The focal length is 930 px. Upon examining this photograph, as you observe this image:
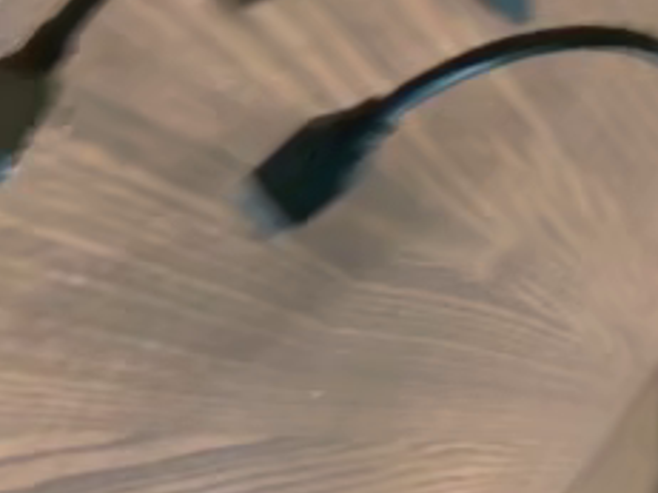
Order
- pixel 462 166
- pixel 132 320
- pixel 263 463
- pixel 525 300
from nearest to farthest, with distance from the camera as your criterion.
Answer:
pixel 132 320, pixel 462 166, pixel 263 463, pixel 525 300

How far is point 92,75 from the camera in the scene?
0.655ft

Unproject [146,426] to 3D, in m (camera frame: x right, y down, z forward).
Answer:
(-0.056, 0.056, 0.294)

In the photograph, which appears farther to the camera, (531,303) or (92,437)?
(531,303)

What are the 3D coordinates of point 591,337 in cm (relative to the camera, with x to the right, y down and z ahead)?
(18.2, 6.3, 63.1)

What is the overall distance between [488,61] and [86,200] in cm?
15.4

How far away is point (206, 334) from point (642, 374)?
25.54 inches

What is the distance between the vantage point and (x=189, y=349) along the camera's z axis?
28.6cm

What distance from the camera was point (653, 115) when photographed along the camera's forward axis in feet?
1.529

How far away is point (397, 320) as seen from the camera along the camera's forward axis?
15.06 inches

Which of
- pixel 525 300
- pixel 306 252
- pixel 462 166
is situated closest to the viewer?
pixel 306 252

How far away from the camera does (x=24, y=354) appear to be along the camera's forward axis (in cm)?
23.6

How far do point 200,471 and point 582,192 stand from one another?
0.233m

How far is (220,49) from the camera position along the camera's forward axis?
22.2 centimetres

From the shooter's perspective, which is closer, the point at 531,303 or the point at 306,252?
the point at 306,252

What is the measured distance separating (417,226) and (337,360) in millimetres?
62

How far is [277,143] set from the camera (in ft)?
0.846

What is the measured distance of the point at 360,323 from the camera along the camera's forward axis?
360 mm

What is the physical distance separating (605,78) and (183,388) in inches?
8.86

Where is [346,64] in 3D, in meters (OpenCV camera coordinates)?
(0.005, -0.051, 0.260)

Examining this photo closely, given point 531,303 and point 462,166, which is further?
point 531,303

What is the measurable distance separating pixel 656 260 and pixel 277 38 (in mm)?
476

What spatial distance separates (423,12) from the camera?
10.64 inches
